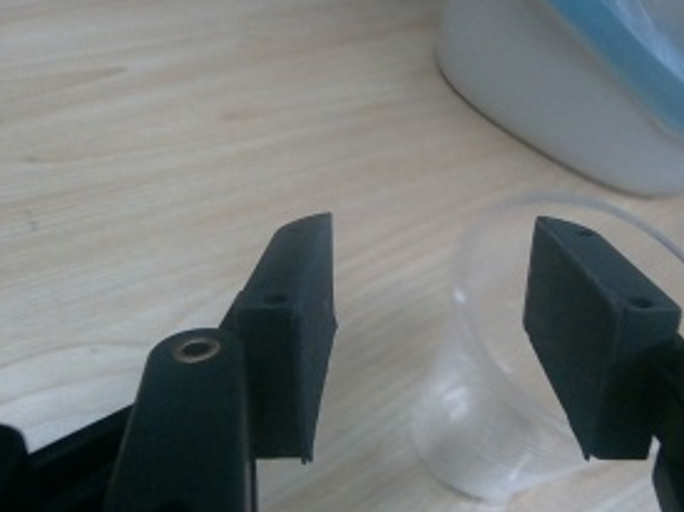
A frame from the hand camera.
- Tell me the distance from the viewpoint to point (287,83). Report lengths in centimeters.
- Roughly 30.3 cm.
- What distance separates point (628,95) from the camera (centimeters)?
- Roughly 23.5 cm.
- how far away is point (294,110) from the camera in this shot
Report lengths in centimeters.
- Roughly 29.1 cm.
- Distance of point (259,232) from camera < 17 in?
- Yep.
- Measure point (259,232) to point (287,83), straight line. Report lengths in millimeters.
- Roughly 105 mm.
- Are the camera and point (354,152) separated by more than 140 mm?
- Yep.
